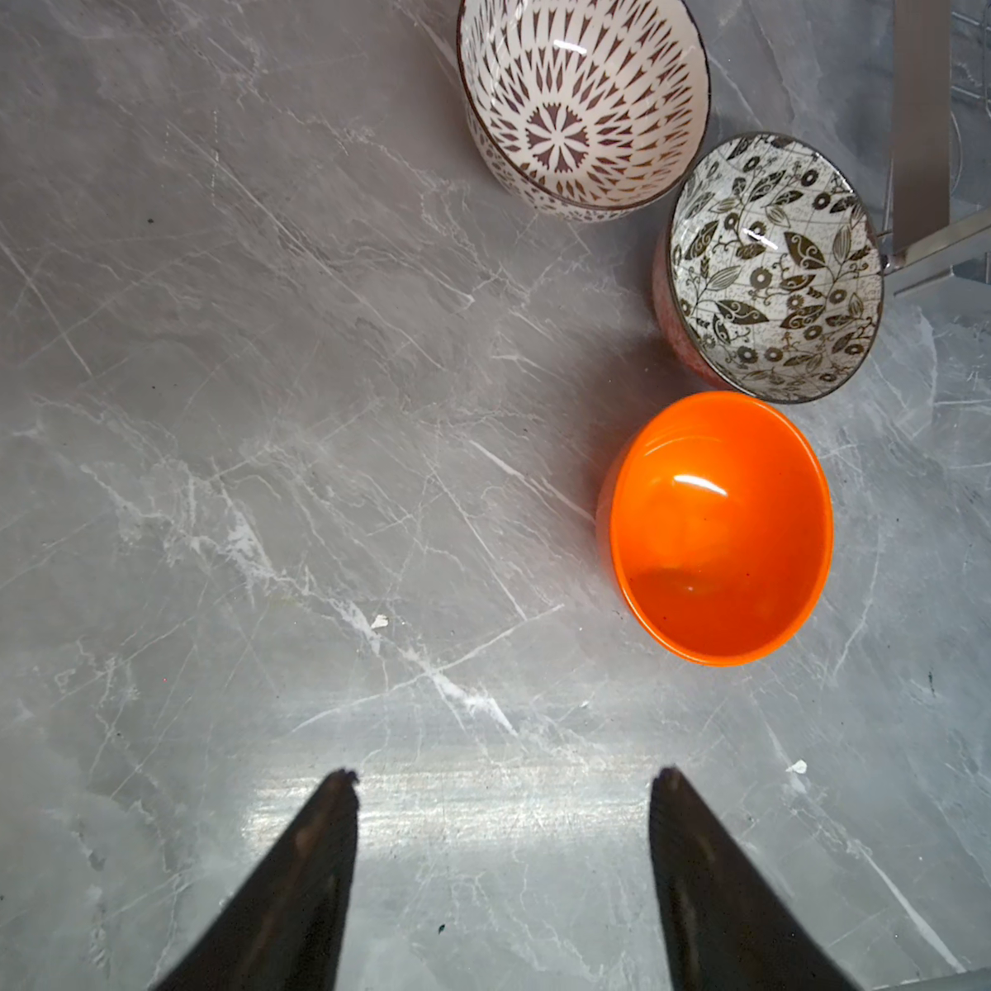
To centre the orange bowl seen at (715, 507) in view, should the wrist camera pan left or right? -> right
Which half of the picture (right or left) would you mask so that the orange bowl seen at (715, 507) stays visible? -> left
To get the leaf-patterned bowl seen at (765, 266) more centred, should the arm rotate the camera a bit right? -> yes
